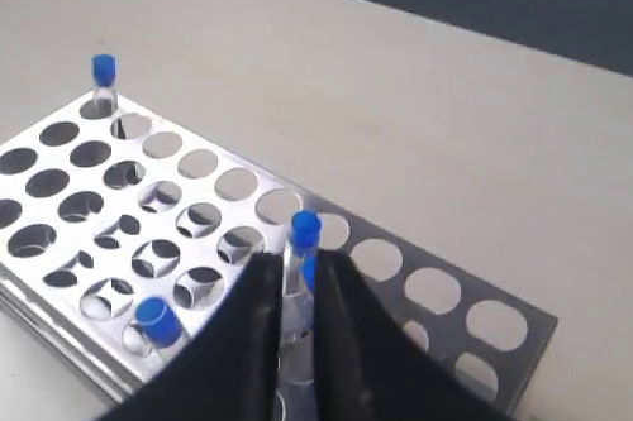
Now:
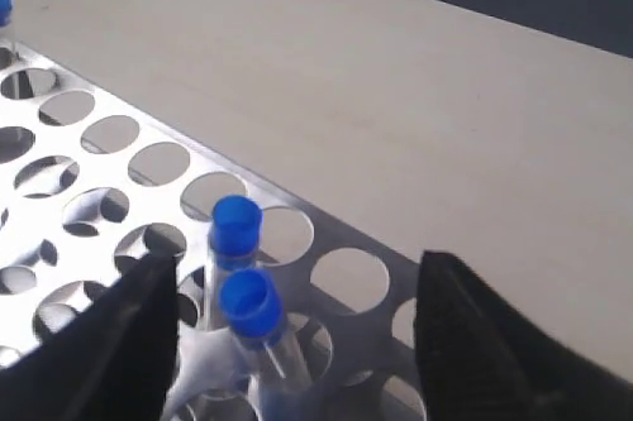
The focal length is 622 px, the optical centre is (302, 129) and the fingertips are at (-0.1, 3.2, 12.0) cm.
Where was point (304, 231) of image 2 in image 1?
[342, 229]
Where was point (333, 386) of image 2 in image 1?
[361, 315]
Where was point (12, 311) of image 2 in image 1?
[160, 289]
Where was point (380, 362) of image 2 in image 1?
[399, 310]
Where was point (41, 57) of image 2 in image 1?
[133, 104]
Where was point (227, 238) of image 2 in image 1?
[300, 237]
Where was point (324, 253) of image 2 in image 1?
[358, 243]
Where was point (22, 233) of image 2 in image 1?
[153, 237]
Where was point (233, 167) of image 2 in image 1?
[289, 185]
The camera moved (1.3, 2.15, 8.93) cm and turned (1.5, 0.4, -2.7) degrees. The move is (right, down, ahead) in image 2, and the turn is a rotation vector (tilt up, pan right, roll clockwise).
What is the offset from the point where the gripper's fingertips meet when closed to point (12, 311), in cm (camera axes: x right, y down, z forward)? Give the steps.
Match in image 1: (160, 289)
Lens distortion: small
Corrected for the turn = (160, 289) rotated by (-1.5, -0.4, 2.7) degrees = (147, 300)
Parallax in x = 147 - 12 = 135 px
Pixels from centre = 147 - 302 = -155 px
Depth = (focal length · move right - pixels from centre · move ahead) / parallax = (622 · 1.3 - (-155) · 8.93) / 135 = (808.6 - (-1384.15)) / 135 = 2192.75 / 135 = 16.2 cm
Right of the camera = (x - centre x) · depth / focal length = (12 - 302) · 16.2 / 622 = -7.6 cm
Down from the camera = (y - centre y) · depth / focal length = (311 - 129) · 16.2 / 622 = 4.7 cm
From the fingertips = (right, down, depth) - fingertips = (-7.6, 4.7, 16.2) - (-0.1, 3.2, 12.0) = (-7.5, 1.5, 4.2) cm
Between the fingers? no
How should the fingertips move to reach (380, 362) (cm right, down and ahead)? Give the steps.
Match in image 1: (399, 310)
Lens distortion: small
Corrected for the turn = (399, 310) rotated by (-1.5, -0.4, 2.7) degrees = (386, 332)
Parallax in y = 332 - 362 = -30 px
Pixels from centre = 332 - 129 = 203 px
Depth = (focal length · move down - pixels from centre · move ahead) / parallax = (622 · 2.15 - 203 · 8.93) / (-30) = (1337.3 - 1812.79) / (-30) = -475.49 / (-30) = 15.8 cm
Right of the camera = (x - centre x) · depth / focal length = (380 - 302) · 15.8 / 622 = 2.0 cm
Down from the camera = (y - centre y) · depth / focal length = (362 - 129) · 15.8 / 622 = 5.9 cm
From the fingertips = (right, down, depth) - fingertips = (2.0, 5.9, 15.8) - (-0.1, 3.2, 12.0) = (2.1, 2.7, 3.8) cm
Between the fingers? no
